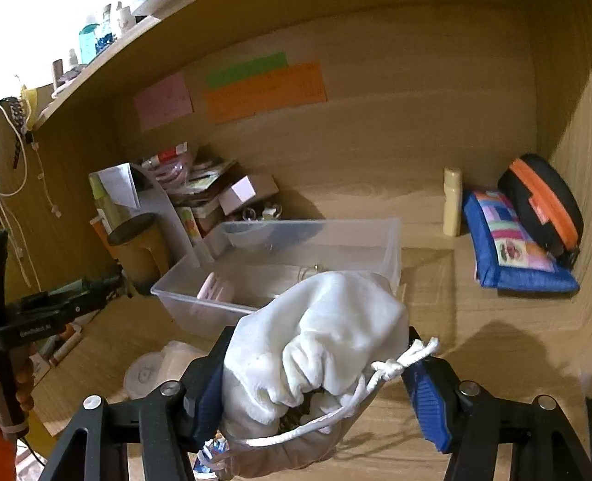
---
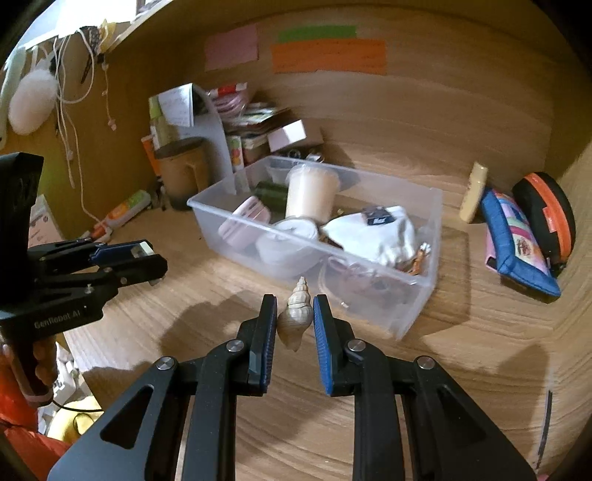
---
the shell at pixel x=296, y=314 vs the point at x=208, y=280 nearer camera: the shell at pixel x=296, y=314
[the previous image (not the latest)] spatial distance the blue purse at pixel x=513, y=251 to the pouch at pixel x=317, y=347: 27.0 cm
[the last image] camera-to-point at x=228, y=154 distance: 35.5 cm
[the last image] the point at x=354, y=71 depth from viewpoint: 28.6 cm
